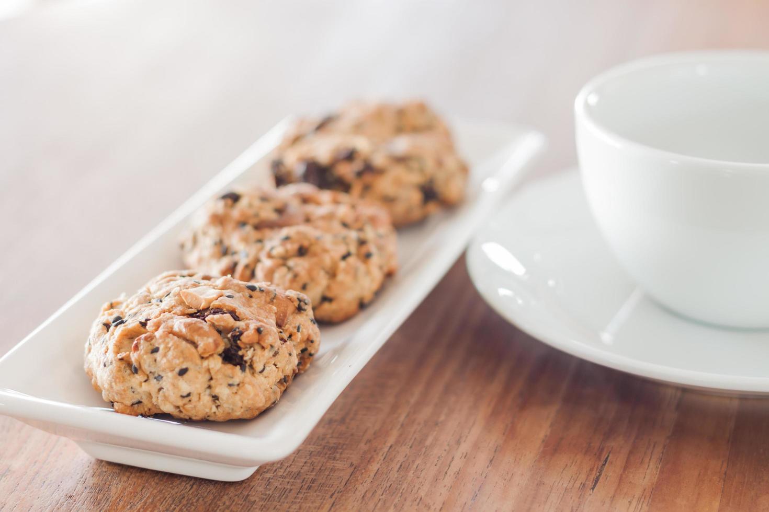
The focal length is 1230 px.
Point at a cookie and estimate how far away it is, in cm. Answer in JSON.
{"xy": [200, 347], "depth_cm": 30.8}
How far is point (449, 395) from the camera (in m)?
0.353
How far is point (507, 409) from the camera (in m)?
0.346
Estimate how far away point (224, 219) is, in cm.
38.6
